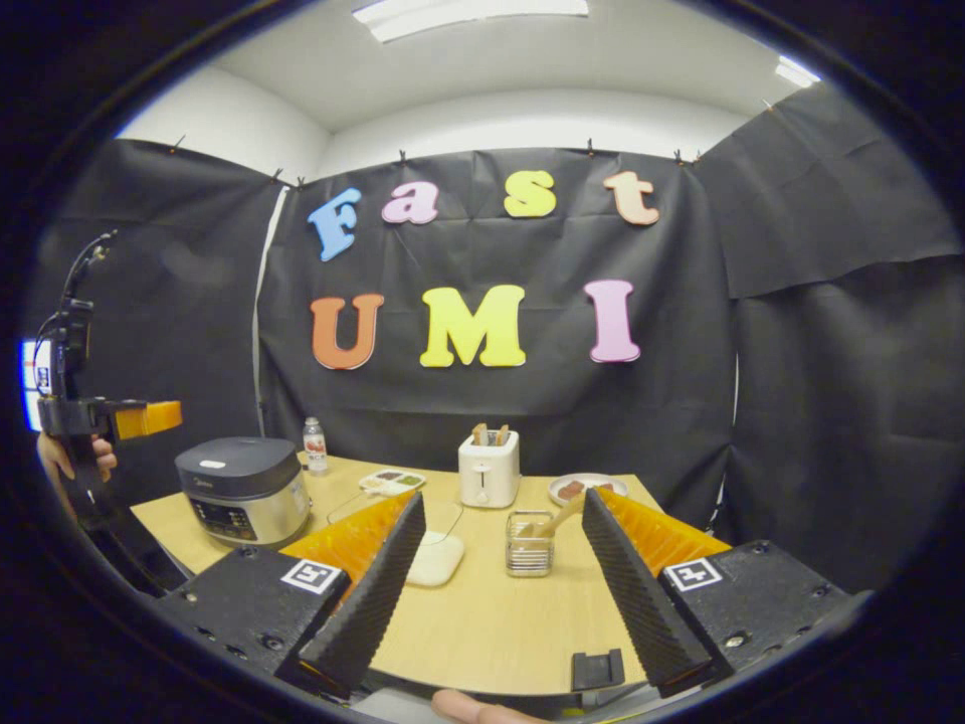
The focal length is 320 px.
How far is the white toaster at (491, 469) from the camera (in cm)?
73.4
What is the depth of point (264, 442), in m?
0.530
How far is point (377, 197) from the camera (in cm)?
112.5
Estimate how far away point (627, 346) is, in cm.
98.1
